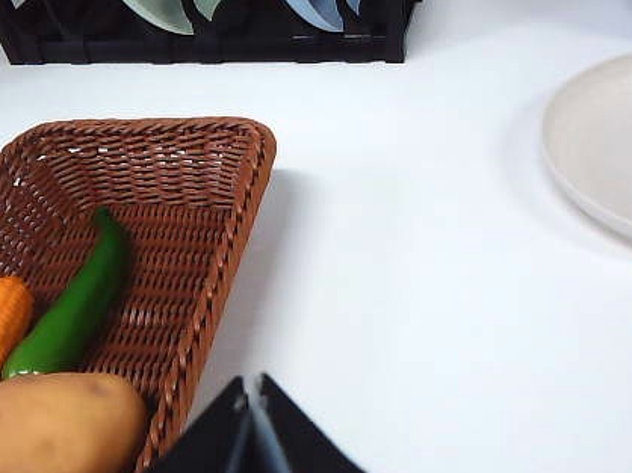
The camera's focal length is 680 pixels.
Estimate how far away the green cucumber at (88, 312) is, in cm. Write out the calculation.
True size ≈ 3.1 cm
Endpoints: (59, 295), (106, 323)
Size in pixels = sqrt((106 - 59)^2 + (323 - 295)^2) = 55 px
Depth = focal length * true size / size in pixels = 680 * 3.1 / 55 = 38.3 cm
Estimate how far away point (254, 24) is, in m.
0.629
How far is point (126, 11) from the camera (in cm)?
68.8
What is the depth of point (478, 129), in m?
0.498
